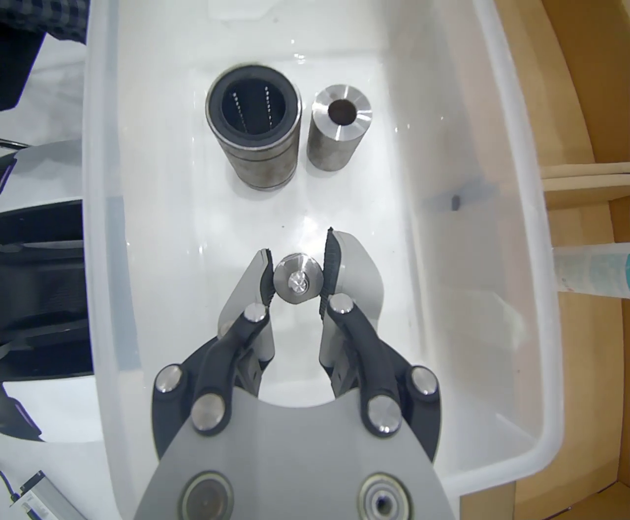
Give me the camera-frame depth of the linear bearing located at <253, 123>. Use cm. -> approximately 15.6 centimetres
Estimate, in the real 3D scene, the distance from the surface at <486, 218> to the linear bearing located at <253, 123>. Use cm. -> approximately 15.2 centimetres
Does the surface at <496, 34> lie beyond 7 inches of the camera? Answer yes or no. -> no
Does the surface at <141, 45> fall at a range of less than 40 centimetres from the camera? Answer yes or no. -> yes
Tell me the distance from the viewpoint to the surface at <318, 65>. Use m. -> approximately 0.200 metres
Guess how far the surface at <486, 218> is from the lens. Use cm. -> approximately 12.2 centimetres
